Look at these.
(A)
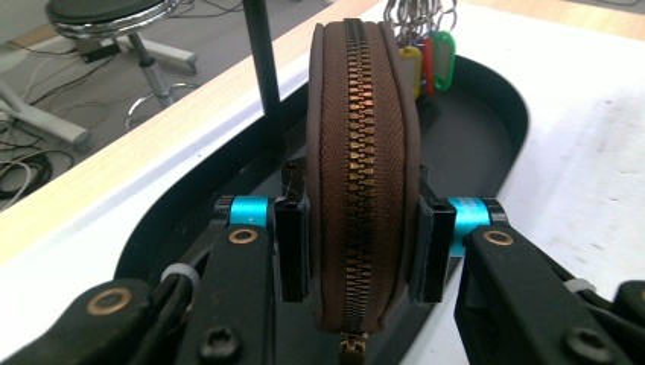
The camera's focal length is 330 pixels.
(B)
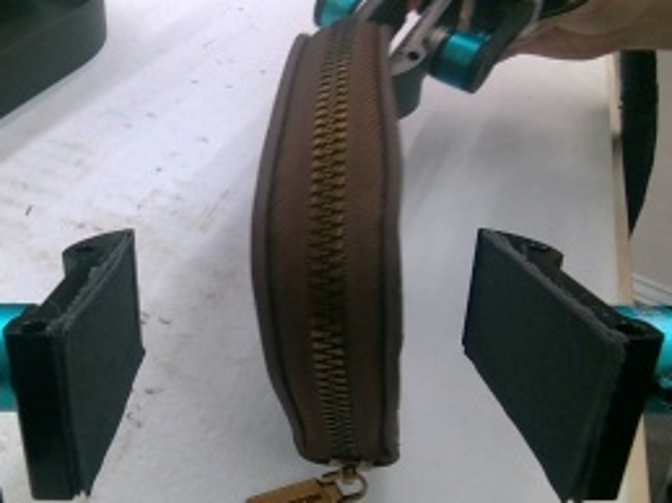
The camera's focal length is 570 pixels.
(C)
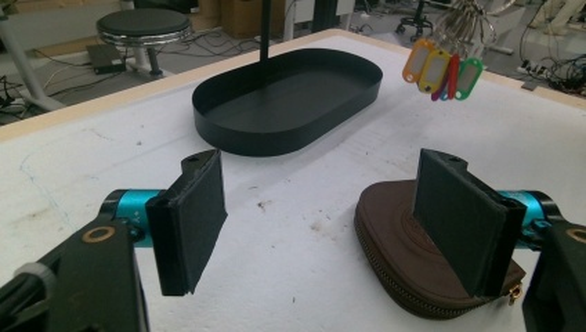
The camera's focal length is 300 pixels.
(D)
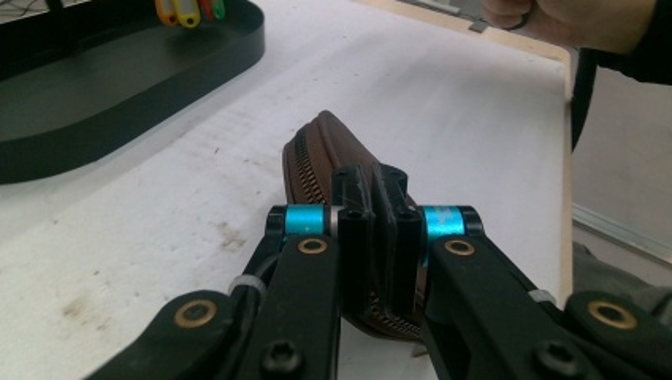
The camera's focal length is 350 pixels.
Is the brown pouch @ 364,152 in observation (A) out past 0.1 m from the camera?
No

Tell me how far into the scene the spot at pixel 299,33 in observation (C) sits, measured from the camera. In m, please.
Looks like 2.41 m.

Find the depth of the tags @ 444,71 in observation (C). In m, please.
It's 0.32 m away.

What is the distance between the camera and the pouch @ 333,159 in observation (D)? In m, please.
I'd say 0.15 m.

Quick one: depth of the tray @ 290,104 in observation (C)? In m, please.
0.40 m from the camera.

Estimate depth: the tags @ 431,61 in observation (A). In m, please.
It's about 0.24 m away.

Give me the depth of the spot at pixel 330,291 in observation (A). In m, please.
About 0.09 m.

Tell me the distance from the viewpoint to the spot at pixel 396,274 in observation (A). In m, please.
Approximately 0.09 m.

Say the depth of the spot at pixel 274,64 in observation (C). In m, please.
Depth: 0.45 m.

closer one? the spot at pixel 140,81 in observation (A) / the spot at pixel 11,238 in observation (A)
The spot at pixel 11,238 in observation (A), I think.

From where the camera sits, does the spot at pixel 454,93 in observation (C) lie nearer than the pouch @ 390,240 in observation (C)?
No

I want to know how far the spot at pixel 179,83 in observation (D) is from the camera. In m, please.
Roughly 0.26 m.

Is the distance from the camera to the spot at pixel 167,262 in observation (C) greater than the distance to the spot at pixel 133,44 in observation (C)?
No

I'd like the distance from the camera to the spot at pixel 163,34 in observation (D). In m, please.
0.35 m.

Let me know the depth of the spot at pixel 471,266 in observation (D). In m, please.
About 0.07 m from the camera.

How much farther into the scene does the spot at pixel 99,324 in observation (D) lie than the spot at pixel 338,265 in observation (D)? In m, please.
Close to 0.08 m.

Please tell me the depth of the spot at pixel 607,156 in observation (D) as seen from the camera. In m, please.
About 1.41 m from the camera.

